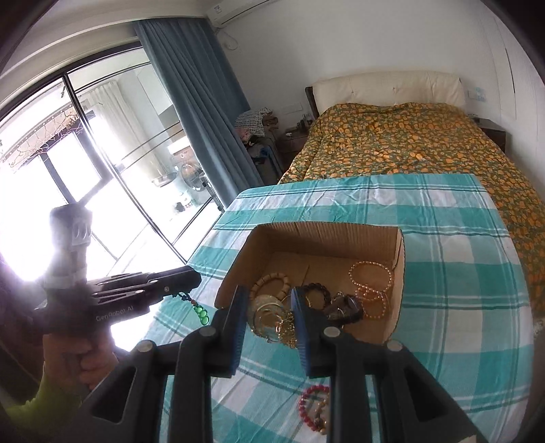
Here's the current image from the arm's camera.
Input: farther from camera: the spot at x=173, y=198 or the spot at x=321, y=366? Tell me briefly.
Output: The spot at x=173, y=198, I'd say.
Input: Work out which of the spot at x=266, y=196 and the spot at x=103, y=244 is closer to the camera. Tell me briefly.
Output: Pretty sure it's the spot at x=266, y=196.
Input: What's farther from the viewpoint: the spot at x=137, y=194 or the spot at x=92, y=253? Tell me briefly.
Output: The spot at x=137, y=194 is further away.
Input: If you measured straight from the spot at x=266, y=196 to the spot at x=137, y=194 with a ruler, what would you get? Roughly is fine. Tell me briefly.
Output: 9 ft or so.
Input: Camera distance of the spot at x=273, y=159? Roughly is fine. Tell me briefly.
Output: Depth: 8 ft.
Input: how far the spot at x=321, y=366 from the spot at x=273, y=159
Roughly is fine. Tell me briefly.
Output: Around 8 ft, point to point.
